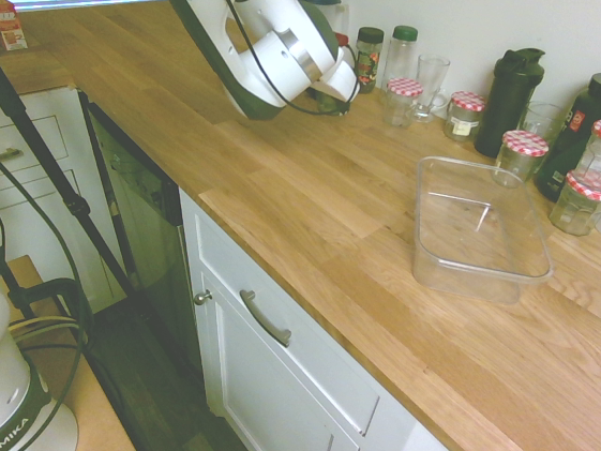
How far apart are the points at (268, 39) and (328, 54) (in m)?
0.14
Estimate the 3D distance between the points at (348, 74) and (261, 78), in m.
0.18
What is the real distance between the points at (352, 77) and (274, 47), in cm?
19.0
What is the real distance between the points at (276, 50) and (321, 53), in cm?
8.6
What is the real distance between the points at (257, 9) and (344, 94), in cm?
21.5
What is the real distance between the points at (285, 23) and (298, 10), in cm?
6.1
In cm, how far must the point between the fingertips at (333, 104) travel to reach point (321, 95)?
3.4
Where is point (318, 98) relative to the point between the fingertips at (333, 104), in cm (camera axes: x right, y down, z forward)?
-3.2, -1.5, 0.4
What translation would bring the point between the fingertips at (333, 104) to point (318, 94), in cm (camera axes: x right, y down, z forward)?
-3.2, -2.0, -0.1
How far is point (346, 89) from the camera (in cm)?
72.6
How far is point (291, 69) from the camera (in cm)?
58.0
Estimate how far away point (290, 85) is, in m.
0.60
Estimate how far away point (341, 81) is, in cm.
71.2
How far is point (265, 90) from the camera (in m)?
0.60
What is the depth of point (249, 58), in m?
0.59
